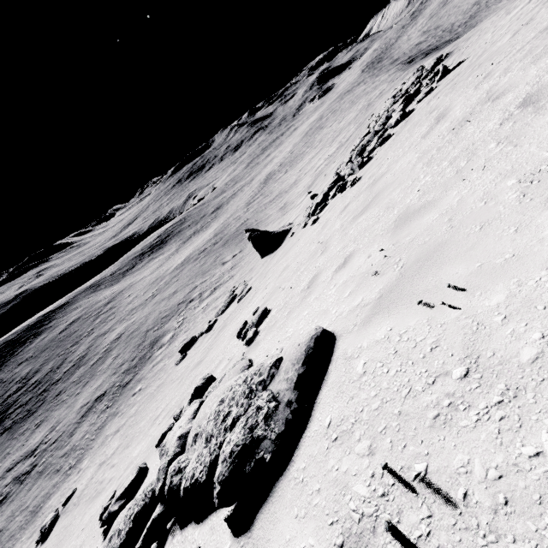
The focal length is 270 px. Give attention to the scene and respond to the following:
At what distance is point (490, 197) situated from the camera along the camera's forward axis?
289 centimetres

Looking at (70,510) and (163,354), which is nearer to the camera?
(70,510)

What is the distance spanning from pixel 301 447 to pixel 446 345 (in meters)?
1.53

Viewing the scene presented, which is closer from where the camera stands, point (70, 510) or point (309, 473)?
point (309, 473)

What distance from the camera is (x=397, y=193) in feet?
18.2

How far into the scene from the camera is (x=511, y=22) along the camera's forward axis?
9.88 metres

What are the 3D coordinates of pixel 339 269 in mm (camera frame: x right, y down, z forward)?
(1211, -87, 5066)

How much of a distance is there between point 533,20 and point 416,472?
1152 centimetres

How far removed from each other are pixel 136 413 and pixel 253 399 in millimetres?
13638

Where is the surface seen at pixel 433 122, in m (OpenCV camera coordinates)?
(4.32, -4.11, 7.42)

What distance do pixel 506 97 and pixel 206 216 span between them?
6069cm

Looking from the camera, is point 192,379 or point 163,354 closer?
point 192,379

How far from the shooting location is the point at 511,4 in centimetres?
1456

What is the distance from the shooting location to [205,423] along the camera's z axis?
12.9 feet

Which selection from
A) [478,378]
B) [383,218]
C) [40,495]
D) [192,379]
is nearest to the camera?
[478,378]

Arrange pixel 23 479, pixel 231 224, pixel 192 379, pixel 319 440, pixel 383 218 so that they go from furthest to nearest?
pixel 231 224 > pixel 23 479 > pixel 192 379 > pixel 383 218 > pixel 319 440

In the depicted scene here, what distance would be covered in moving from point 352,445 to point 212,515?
6.91 ft

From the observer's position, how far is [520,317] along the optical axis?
1713 mm

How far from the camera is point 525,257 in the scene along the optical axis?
2004mm

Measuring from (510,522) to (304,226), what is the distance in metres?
12.7

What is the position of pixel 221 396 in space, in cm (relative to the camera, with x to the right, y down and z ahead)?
(-82, 190, 426)

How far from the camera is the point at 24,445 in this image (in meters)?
22.5

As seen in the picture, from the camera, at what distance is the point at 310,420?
264cm
